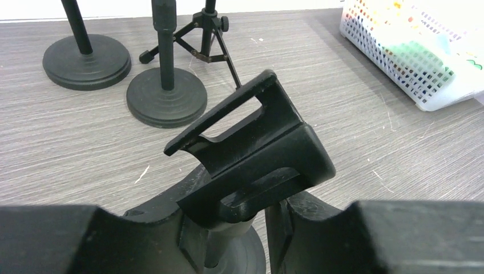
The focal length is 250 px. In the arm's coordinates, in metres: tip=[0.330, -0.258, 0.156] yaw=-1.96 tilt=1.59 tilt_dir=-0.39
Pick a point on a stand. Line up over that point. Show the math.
Stand: pixel (86, 62)
Spot straight below the gripper: (213, 241)
Error right in the image ≈ -0.196 m
Error up in the image ≈ 0.215 m
Image right, in the arm's axes = (cos(yaw), sin(yaw)) = (cos(-1.96), sin(-1.96)) = (-0.379, -0.925)
Image up, in the arm's axes = (-sin(yaw), cos(yaw)) = (0.925, -0.379)
Move = error right × image right + error up × image up = -0.196 × (-0.379, -0.925) + 0.215 × (0.925, -0.379) = (0.273, 0.100) m
Goal = tip + move = (0.330, -0.258) + (0.273, 0.100) = (0.603, -0.158) m
Distance to move = √(0.273² + 0.100²) = 0.291 m
Lined up to begin with (within 0.02 m)? 0.291 ≥ 0.02, so no
